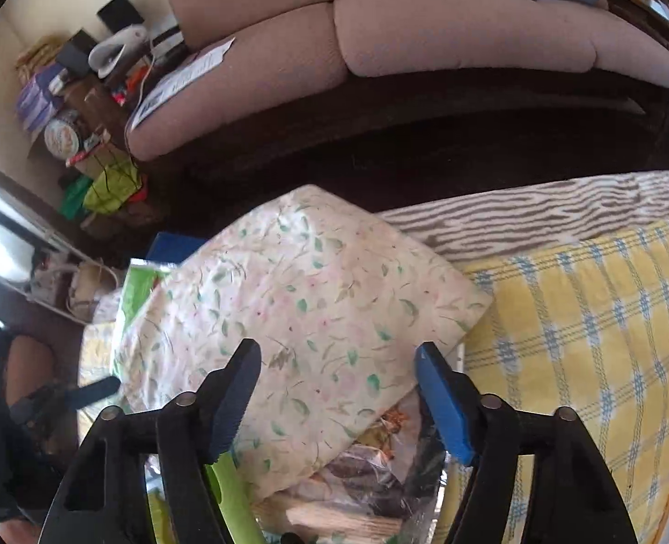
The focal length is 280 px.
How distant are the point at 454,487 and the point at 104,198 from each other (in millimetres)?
1164

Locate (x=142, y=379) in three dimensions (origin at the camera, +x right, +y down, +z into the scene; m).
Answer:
(-0.141, 0.079, 0.162)

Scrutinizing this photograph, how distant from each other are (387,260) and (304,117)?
551 millimetres

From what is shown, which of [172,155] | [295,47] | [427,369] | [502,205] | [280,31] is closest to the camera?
[427,369]

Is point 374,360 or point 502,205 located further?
point 502,205

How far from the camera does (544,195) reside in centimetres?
15.4

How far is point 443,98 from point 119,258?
124.1 centimetres

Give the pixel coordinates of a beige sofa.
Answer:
(437, 32)

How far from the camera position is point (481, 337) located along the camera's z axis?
0.13m

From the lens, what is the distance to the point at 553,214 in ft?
0.48

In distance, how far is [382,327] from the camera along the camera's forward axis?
5.19 inches

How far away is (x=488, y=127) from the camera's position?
0.69 meters

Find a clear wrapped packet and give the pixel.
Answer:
(368, 493)

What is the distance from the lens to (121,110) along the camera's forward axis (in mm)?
527

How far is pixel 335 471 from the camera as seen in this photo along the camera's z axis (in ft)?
0.38

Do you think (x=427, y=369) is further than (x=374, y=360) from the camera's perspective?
No

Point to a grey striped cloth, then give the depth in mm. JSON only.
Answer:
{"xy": [529, 212], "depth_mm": 151}

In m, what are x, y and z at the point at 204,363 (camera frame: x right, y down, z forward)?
(-0.078, 0.055, 0.152)

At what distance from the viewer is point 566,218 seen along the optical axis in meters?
0.14

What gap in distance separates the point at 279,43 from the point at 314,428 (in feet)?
2.20

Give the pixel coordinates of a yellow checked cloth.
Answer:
(598,332)
